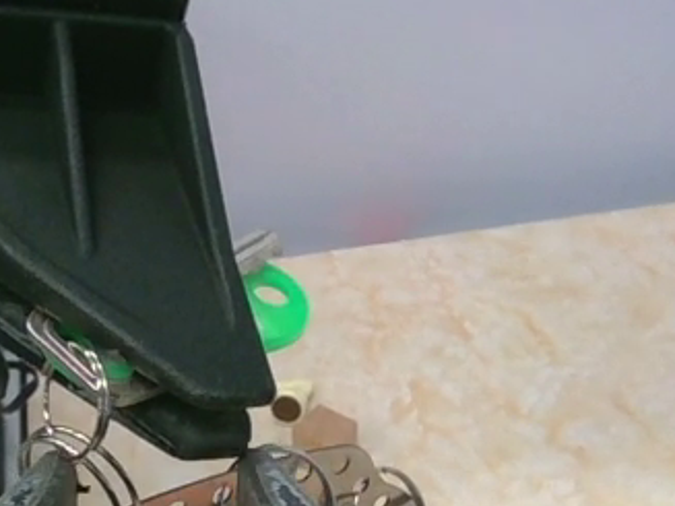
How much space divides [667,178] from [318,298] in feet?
1.319

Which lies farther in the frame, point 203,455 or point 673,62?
point 673,62

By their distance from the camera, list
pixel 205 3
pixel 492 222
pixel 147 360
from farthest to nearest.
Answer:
pixel 492 222, pixel 205 3, pixel 147 360

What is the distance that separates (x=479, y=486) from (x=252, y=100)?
0.374m

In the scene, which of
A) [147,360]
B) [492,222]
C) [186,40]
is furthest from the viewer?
[492,222]

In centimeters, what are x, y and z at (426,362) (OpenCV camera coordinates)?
(6.1, 8.0, 65.8)

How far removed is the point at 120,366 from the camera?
0.132 m

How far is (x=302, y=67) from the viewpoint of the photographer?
758 mm

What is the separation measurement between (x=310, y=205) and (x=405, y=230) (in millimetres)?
101

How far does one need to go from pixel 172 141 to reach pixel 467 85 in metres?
0.676

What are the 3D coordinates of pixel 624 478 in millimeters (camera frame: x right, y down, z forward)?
(171, 138, 566)

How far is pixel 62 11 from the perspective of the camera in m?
0.160

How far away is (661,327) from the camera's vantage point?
0.704 metres

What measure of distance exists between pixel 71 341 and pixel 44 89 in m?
0.053

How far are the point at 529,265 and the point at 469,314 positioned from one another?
0.090m

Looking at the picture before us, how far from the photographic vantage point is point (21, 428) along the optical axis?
0.565 m

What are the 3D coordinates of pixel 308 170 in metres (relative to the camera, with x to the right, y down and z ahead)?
(-0.029, -0.072, 0.807)

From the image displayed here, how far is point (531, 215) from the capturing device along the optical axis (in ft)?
2.973

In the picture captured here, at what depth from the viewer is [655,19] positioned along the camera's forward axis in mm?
839

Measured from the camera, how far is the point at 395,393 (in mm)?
626

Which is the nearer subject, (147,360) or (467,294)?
(147,360)

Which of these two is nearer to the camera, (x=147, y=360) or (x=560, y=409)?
(x=147, y=360)

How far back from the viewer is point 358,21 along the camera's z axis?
755 mm
